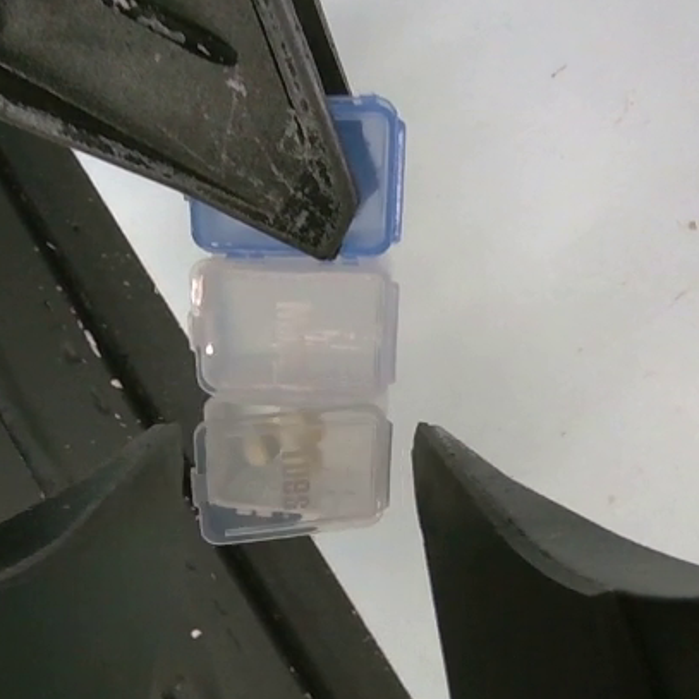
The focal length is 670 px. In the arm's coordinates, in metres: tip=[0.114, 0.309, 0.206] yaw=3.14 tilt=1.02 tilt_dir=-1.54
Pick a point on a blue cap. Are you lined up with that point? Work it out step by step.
Blue cap: pixel (368, 124)
Where the gripper would land if it went straight down: (295, 437)
Gap right in the image ≈ 0.016 m
Gap up in the image ≈ 0.054 m
Image right, in the arm's axes = (cos(yaw), sin(yaw)) = (cos(3.14), sin(3.14)) = (-1.000, 0.002)
Image up, in the arm's axes = (-sin(yaw), cos(yaw)) = (-0.002, -1.000)
Move = gap right × image right + gap up × image up = 0.016 × (-1.000, 0.002) + 0.054 × (-0.002, -1.000) = (-0.016, -0.054) m
Target = tip + move = (0.114, 0.309) + (-0.016, -0.054) = (0.098, 0.255) m
Distance to move = √((-0.016)² + (-0.054)²) = 0.056 m
Lined up (within 0.02 m)? 0.056 ≥ 0.02, so no
